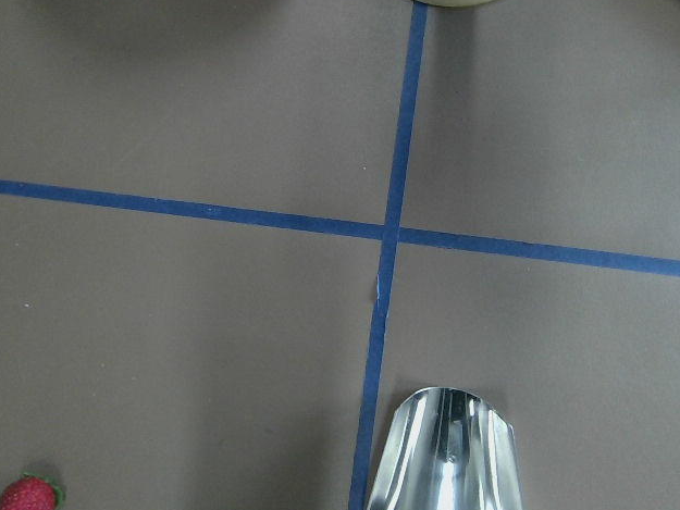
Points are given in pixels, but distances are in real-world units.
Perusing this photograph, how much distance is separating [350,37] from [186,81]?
11.7cm

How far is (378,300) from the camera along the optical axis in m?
0.33

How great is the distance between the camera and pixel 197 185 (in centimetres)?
34.2

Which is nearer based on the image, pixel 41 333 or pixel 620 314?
pixel 620 314

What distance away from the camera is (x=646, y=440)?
31.0 cm

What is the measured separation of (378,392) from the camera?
32.5 centimetres

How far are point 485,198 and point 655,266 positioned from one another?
0.374 ft

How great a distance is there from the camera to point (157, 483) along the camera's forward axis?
0.33 metres

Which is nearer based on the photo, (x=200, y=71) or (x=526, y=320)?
(x=526, y=320)

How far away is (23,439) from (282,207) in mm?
236

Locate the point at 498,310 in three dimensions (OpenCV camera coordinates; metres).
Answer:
(0.102, 0.036, 0.322)

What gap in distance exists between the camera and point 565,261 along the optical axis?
1.052ft

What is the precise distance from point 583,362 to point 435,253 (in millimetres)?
115

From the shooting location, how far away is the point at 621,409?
31.3 centimetres

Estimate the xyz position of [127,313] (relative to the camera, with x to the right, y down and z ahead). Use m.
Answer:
(-0.143, 0.040, 0.340)

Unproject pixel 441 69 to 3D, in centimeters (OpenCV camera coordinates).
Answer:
(6.7, -12.4, 33.4)

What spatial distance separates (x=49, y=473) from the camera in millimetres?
337

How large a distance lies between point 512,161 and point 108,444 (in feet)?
1.07

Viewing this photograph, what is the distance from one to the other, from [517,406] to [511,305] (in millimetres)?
64

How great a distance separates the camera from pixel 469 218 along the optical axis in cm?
32.7
